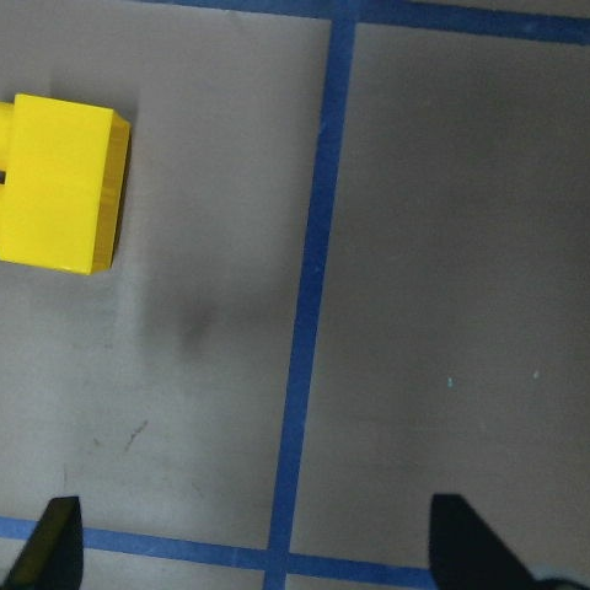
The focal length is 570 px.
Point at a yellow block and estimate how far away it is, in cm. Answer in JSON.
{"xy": [52, 215], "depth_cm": 21.3}
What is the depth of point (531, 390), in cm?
24.3
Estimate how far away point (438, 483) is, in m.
0.25
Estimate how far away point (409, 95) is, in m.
0.23
